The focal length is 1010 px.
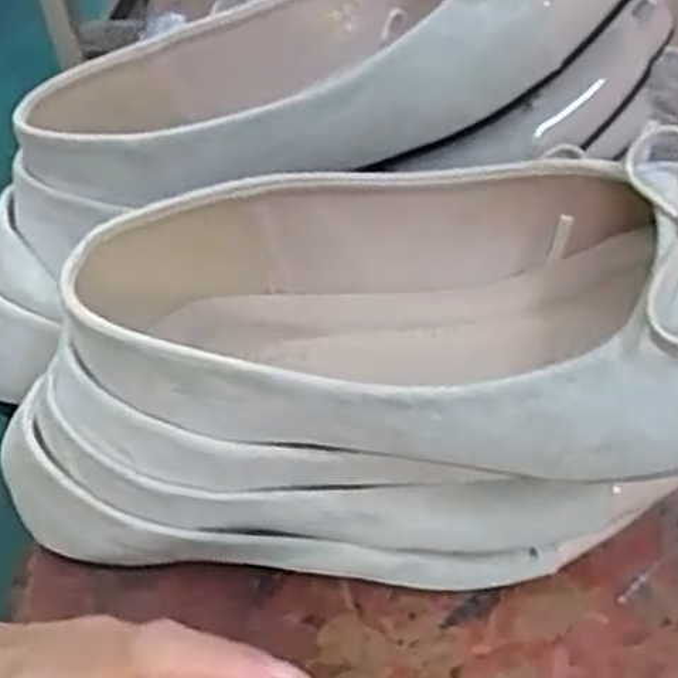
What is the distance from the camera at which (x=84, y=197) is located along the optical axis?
0.355m

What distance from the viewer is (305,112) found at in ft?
1.057

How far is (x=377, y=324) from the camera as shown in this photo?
305 millimetres

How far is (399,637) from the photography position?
33.8 centimetres

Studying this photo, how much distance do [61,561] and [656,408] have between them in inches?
9.18

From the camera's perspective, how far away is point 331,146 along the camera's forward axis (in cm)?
33.1

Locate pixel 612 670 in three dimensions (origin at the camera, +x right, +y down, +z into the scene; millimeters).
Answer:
(89, 108, 319)

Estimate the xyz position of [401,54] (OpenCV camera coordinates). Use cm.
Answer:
(1.9, -8.6, 30.9)

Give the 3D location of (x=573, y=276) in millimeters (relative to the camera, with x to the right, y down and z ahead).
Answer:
(67, -18, 283)

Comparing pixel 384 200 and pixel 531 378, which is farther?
pixel 384 200

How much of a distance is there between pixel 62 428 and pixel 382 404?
0.393 feet

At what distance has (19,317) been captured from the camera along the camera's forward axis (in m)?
0.377

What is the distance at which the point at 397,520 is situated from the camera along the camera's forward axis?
0.308 m

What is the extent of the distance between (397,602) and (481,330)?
111 mm

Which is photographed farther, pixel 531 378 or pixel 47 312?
pixel 47 312

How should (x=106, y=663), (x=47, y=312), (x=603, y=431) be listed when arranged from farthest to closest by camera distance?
(x=47, y=312)
(x=106, y=663)
(x=603, y=431)

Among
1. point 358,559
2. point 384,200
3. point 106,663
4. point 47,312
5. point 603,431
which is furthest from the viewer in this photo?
point 47,312

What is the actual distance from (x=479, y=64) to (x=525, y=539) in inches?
5.82

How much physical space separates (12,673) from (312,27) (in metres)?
0.246

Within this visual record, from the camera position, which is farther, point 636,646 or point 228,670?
point 636,646

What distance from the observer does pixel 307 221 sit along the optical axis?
1.008ft

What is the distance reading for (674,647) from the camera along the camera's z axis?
12.66 inches

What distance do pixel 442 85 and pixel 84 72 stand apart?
0.141 meters
